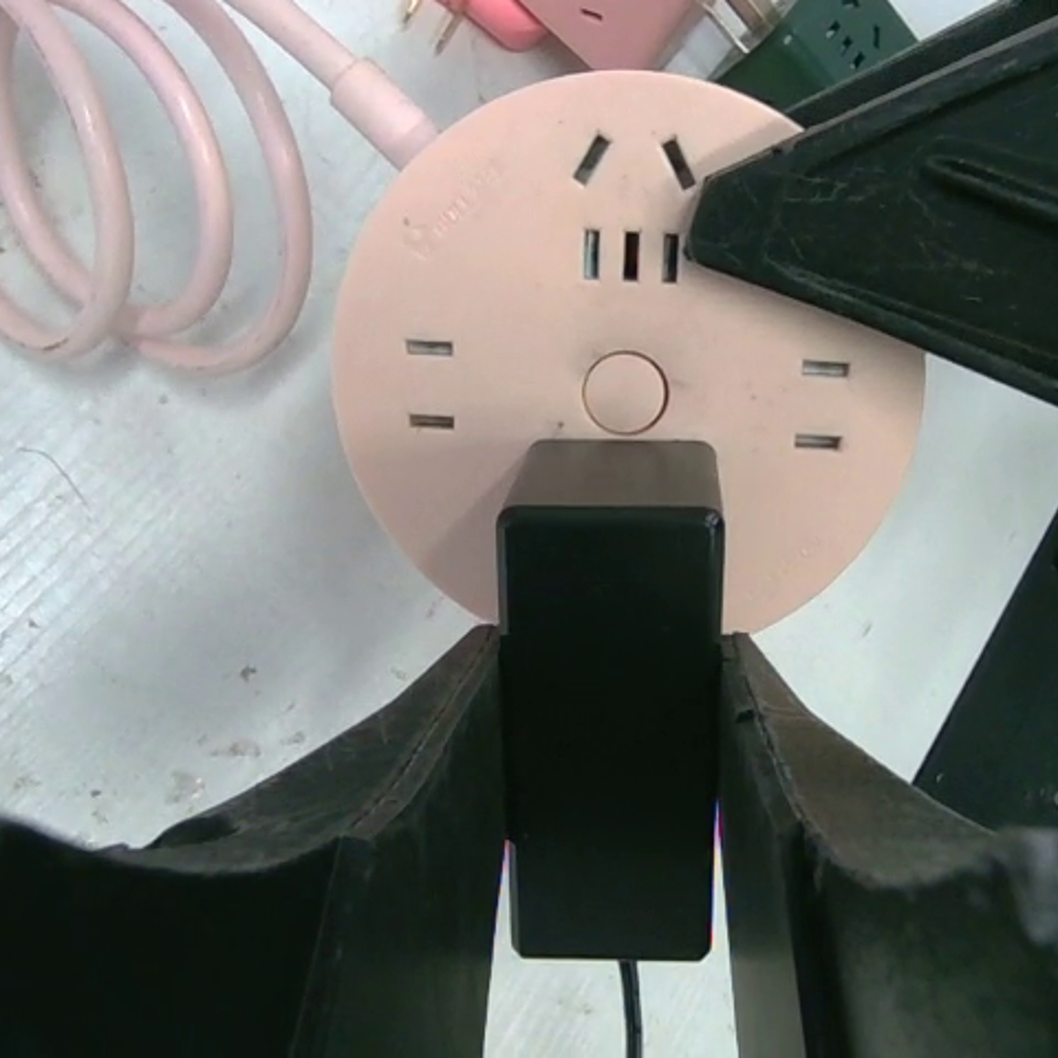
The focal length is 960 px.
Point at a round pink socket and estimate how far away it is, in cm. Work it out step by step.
Pixel: (622, 331)
Edges: (336, 332), (921, 364)
Span in the image = √((921 - 336)² + (364 - 332)²) = 586 px
Actual span ≈ 10.0 cm
Distance = focal length · actual span / span in the image = 960 · 10.0 / 586 = 16.4 cm
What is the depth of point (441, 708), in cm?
10.7
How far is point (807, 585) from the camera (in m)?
0.17
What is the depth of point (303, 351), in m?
0.27
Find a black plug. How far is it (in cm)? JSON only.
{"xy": [611, 552], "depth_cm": 12.5}
